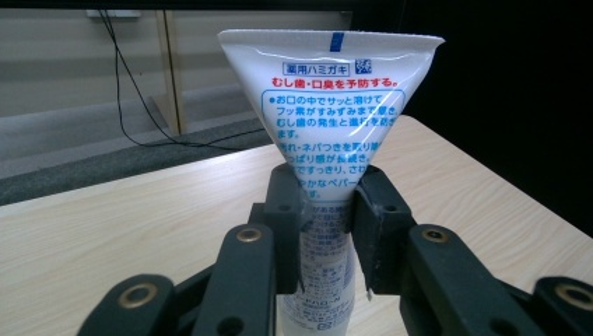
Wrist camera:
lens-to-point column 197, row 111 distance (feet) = 5.1
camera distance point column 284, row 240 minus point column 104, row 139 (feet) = -4.1
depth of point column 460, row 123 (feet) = 4.0
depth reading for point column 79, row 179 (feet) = 4.0
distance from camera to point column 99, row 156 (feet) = 4.4
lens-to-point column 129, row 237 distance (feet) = 1.1
